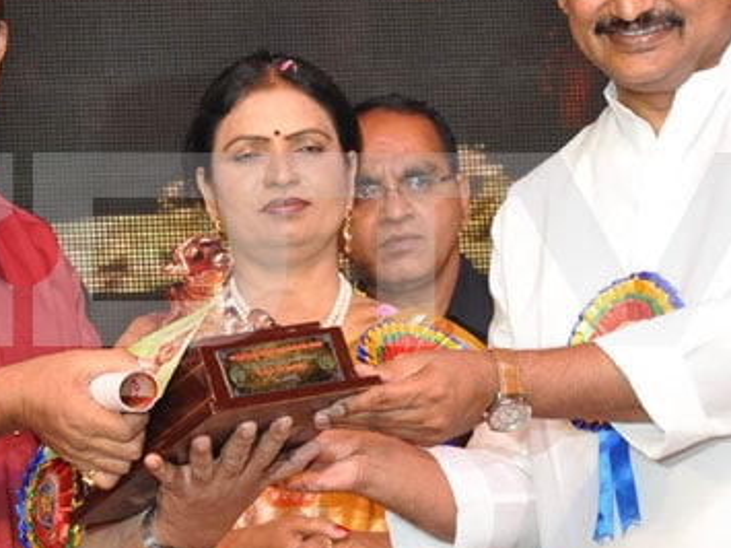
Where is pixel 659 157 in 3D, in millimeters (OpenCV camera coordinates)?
(427, -169, 2596)

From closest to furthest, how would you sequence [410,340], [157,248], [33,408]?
[33,408], [410,340], [157,248]

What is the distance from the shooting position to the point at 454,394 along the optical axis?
2278 mm

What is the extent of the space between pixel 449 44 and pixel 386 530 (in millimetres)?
1587

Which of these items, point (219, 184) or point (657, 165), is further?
point (219, 184)

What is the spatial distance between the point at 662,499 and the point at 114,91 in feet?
6.44

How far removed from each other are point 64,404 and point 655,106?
43.0 inches

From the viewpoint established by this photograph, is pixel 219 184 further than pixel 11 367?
Yes

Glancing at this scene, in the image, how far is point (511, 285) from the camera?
271 cm

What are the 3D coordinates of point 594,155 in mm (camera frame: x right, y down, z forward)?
(347, -180, 2717)

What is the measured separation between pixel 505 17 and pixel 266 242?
51.0 inches

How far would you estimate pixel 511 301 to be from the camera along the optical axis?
2.70 m

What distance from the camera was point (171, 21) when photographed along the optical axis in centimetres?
401

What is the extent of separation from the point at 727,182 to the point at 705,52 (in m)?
0.25

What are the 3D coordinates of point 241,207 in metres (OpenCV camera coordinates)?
(-0.21, -0.12, 3.07)

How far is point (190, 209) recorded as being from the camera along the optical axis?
3.91 m

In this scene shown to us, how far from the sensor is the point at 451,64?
13.5 feet

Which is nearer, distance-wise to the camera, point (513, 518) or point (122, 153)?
point (513, 518)

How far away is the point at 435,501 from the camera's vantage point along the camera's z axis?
261 cm

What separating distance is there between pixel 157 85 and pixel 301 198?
1052 millimetres

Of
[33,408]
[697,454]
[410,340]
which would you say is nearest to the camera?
[33,408]

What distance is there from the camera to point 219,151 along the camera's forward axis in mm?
3126

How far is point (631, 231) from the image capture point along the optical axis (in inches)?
101
